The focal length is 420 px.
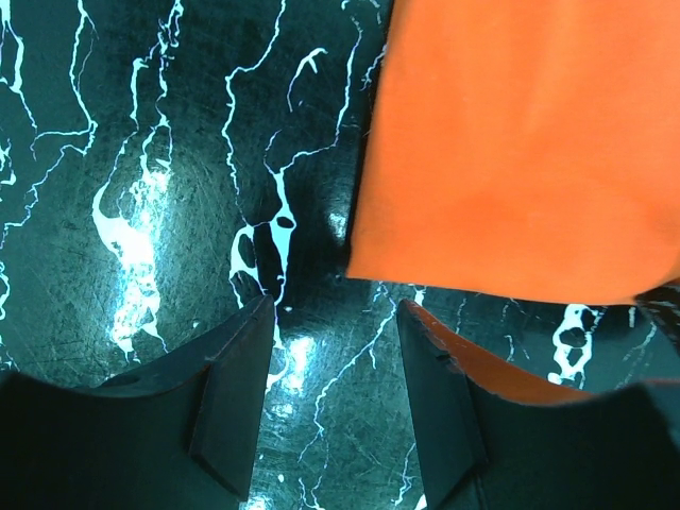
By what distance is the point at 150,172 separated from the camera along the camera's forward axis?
0.161 metres

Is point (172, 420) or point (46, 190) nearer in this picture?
point (172, 420)

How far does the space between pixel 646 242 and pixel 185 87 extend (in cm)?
20.6

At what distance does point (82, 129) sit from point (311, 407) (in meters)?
0.149

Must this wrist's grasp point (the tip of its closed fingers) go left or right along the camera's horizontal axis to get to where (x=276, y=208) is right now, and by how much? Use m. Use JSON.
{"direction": "left", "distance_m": 0.025}

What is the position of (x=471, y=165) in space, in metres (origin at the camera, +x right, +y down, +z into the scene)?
(0.054, -0.039, 0.171)

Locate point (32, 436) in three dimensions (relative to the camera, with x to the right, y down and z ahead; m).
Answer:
(-0.030, 0.017, 0.039)

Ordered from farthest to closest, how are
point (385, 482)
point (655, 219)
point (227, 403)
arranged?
point (385, 482)
point (655, 219)
point (227, 403)

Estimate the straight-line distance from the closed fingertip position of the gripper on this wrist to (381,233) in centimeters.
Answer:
4.5

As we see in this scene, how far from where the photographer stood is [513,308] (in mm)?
202

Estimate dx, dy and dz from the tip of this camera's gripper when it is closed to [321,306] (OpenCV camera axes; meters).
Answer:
(-0.007, 0.002, 0.034)

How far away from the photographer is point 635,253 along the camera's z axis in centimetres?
18.4

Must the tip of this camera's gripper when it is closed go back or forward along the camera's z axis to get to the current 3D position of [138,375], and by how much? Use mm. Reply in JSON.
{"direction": "back", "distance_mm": 71}

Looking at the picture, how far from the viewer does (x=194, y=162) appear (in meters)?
0.163

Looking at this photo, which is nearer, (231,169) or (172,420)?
(172,420)

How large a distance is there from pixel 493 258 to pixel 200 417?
0.470 feet

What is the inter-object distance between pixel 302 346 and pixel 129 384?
11.7 cm

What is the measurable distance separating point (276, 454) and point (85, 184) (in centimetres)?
14.2

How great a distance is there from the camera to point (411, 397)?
129mm

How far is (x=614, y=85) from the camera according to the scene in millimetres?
167

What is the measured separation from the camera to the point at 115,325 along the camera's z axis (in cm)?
16.8

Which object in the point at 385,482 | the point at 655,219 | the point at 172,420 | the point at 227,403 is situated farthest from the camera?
the point at 385,482

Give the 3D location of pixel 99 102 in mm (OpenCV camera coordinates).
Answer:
(-90, -58, 153)

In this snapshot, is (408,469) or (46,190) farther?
(408,469)

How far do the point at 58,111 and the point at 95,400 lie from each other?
0.150m

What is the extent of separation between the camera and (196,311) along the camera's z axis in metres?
0.173

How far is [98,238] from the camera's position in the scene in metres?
0.161
